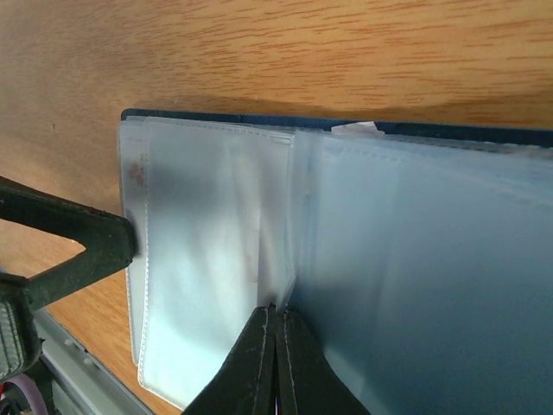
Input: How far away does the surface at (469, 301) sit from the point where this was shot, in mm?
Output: Approximately 65 millimeters.
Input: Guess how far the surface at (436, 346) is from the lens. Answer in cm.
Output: Estimated at 7.0 centimeters.
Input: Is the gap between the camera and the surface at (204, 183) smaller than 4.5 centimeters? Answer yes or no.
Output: no
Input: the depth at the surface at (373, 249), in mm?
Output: 74 millimeters, roughly.
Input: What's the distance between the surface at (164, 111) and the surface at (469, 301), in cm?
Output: Just about 10.6 centimeters.
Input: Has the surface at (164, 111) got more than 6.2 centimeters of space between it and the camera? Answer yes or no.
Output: yes
